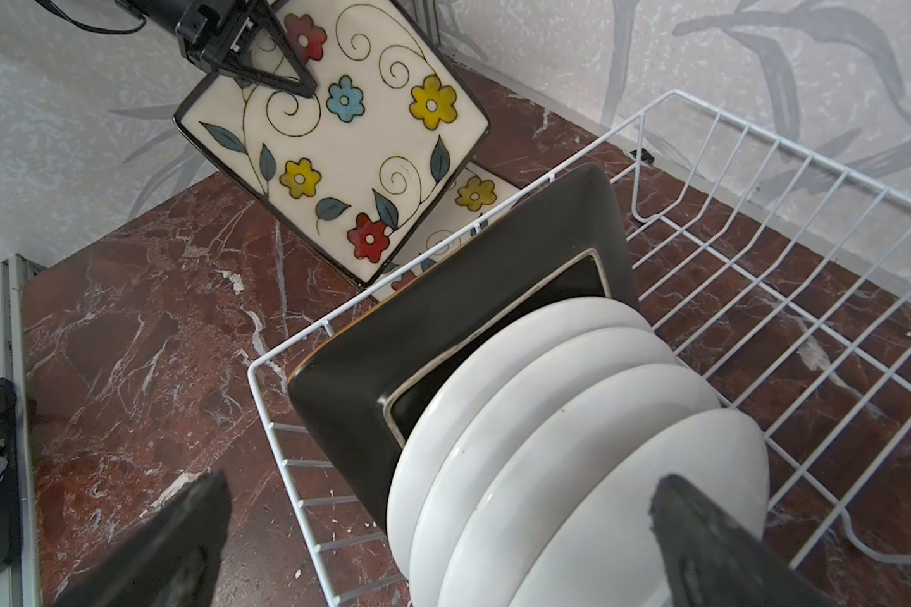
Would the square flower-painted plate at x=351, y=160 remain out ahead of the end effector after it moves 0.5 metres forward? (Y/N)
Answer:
N.
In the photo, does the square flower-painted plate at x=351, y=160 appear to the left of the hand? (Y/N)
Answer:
Y.
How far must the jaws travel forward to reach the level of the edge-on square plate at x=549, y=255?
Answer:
13.6 centimetres.
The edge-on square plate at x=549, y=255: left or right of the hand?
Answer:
Right.
